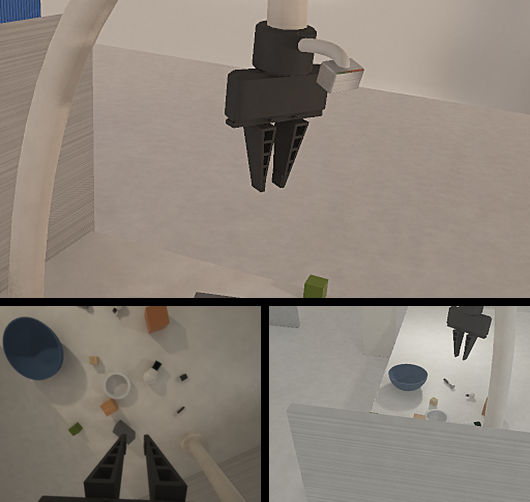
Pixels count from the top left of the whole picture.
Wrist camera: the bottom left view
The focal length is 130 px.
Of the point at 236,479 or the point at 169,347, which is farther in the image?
the point at 236,479

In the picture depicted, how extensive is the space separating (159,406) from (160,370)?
130mm

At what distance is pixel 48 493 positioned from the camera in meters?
1.54

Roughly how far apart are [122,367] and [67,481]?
162.9cm

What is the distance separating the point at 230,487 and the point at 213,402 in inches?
10.58

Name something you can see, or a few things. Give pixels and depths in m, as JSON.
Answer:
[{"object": "USB stick", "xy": [182, 377], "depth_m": 0.423}, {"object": "bulb", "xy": [152, 373], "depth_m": 0.394}, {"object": "block", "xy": [110, 407], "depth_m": 0.427}, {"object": "plug", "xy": [180, 410], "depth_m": 0.458}]

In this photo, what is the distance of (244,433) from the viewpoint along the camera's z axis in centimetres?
48.3

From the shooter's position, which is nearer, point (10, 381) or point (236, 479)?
point (236, 479)

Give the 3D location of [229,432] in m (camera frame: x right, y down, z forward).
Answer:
(0.383, 0.111, 0.485)

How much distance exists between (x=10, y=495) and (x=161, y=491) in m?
2.40

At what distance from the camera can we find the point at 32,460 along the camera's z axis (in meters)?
1.39

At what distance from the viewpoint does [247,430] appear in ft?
1.57

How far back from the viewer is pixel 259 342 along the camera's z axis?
0.39 metres

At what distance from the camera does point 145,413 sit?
0.48 meters

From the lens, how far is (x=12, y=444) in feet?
4.39

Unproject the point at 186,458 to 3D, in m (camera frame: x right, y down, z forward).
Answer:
(0.234, 0.228, 0.528)

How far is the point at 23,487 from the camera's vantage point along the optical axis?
1525mm

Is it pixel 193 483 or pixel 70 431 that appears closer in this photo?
pixel 70 431
